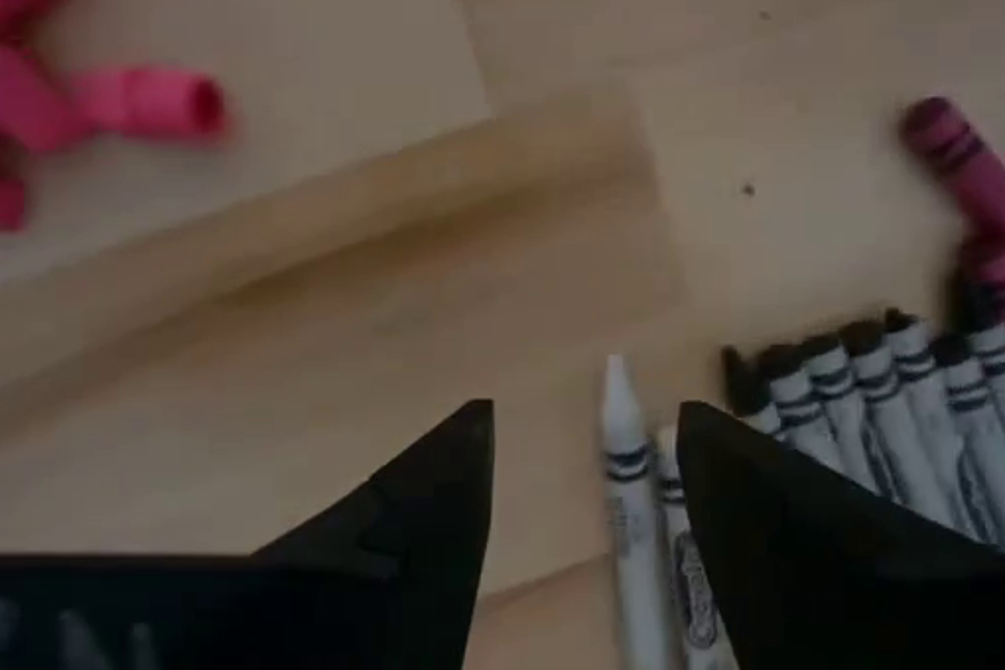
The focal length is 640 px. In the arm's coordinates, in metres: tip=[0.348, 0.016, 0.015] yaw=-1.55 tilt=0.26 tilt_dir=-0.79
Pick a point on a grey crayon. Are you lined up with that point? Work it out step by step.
Grey crayon: pixel (976, 416)
Where the gripper would land: (564, 398)
Error right in the picture ≈ 0.088 m
Error up in the picture ≈ -0.007 m
Picture right, in the arm's axes = (cos(yaw), sin(yaw)) = (cos(-1.55), sin(-1.55)) = (0.021, -1.000)
Picture up, in the arm's axes = (-sin(yaw), cos(yaw)) = (1.000, 0.021)
Move = error right · picture right + error up · picture up = 0.088 · (0.021, -1.000) + (-0.007) · (1.000, 0.021) = (-0.005, -0.088) m
Goal = tip + move = (0.348, 0.016) + (-0.005, -0.088) = (0.343, -0.072) m
Distance to move = √((-0.005)² + (-0.088)²) = 0.088 m
Lined up (within 0.02 m)? 0.088 ≥ 0.02, so no
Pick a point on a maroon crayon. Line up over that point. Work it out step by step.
Maroon crayon: pixel (998, 205)
Where the gripper would land: (564, 398)
Error right in the picture ≈ 0.086 m
Error up in the picture ≈ 0.038 m
Picture right, in the arm's axes = (cos(yaw), sin(yaw)) = (cos(-1.55), sin(-1.55)) = (0.021, -1.000)
Picture up, in the arm's axes = (-sin(yaw), cos(yaw)) = (1.000, 0.021)
Move = error right · picture right + error up · picture up = 0.086 · (0.021, -1.000) + 0.038 · (1.000, 0.021) = (0.040, -0.085) m
Goal = tip + move = (0.348, 0.016) + (0.040, -0.085) = (0.388, -0.069) m
Distance to move = √(0.040² + (-0.085)²) = 0.094 m
Lined up before the move (within 0.02 m)? 0.094 ≥ 0.02, so no
